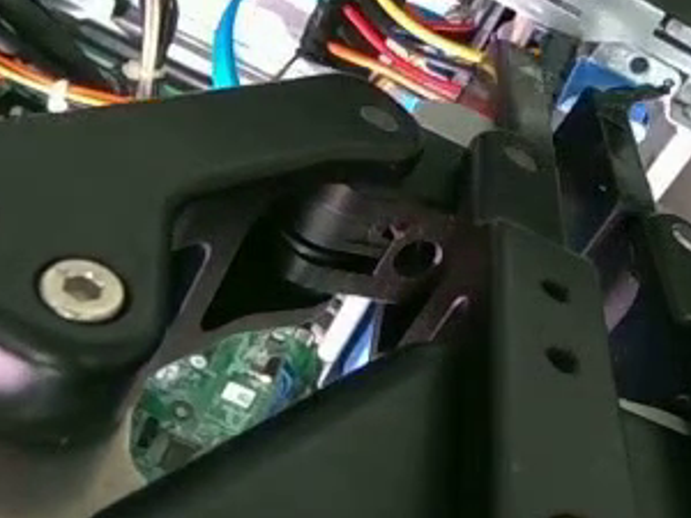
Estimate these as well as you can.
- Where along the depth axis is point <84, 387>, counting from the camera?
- 70 mm
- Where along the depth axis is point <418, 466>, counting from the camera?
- 74 mm
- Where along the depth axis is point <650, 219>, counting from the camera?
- 123 mm
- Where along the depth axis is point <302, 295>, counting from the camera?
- 112 mm
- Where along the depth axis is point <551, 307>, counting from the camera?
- 87 mm
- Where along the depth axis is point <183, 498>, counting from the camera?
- 65 mm
